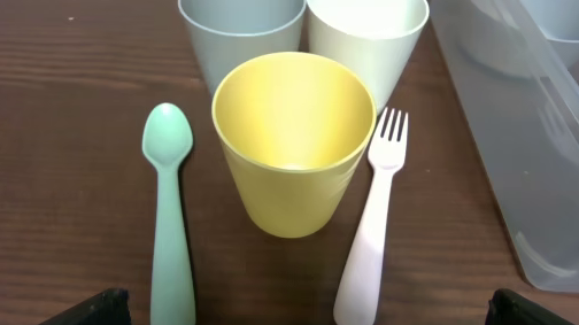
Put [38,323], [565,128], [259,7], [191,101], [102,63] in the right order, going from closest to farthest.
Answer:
1. [565,128]
2. [38,323]
3. [259,7]
4. [191,101]
5. [102,63]

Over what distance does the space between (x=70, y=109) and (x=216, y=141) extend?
0.373ft

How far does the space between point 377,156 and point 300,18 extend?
0.102 m

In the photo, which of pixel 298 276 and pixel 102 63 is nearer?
pixel 298 276

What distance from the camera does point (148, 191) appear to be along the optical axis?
24.0cm

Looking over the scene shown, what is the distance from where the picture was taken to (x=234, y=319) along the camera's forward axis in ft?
0.634

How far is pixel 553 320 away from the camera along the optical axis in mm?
71

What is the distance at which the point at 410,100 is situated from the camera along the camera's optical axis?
0.299 metres

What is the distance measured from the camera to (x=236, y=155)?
158mm

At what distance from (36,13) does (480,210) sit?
1.355 ft

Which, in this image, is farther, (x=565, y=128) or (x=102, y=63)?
(x=102, y=63)

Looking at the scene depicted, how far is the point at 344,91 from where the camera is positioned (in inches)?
7.51

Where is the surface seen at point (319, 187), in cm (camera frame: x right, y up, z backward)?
(1.4, -1.1, -16.8)

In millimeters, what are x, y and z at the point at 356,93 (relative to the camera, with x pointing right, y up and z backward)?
(33, 34, -183)

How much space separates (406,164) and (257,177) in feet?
0.445

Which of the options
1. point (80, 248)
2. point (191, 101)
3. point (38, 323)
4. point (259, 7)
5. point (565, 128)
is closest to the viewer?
point (565, 128)

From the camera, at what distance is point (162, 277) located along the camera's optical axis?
19.8cm

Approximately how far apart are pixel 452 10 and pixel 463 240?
0.623 ft

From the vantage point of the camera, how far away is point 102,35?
13.31 inches

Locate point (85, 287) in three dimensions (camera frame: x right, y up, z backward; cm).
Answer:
(-11.0, -6.8, -20.1)

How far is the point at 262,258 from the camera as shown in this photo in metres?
0.214

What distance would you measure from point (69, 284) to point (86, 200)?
0.053 meters

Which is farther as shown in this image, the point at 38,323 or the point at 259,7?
the point at 259,7
